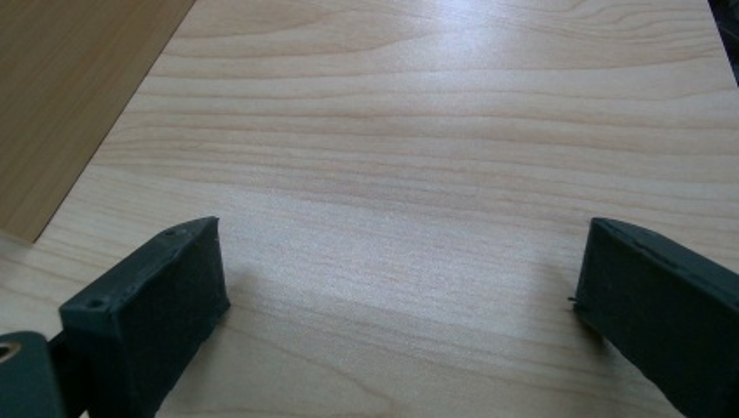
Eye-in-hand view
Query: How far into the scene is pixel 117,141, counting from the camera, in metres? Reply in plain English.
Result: The depth of pixel 117,141 is 0.120 metres.
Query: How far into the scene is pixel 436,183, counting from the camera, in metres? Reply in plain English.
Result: The depth of pixel 436,183 is 0.113 metres.
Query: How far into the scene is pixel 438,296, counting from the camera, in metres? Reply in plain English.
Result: The depth of pixel 438,296 is 0.098 metres.
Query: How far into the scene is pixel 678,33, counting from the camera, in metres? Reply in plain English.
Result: The depth of pixel 678,33 is 0.143 metres.
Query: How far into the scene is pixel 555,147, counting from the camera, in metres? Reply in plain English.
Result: The depth of pixel 555,147 is 0.119 metres.
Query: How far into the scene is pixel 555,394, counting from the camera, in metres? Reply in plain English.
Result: The depth of pixel 555,394 is 0.087 metres.
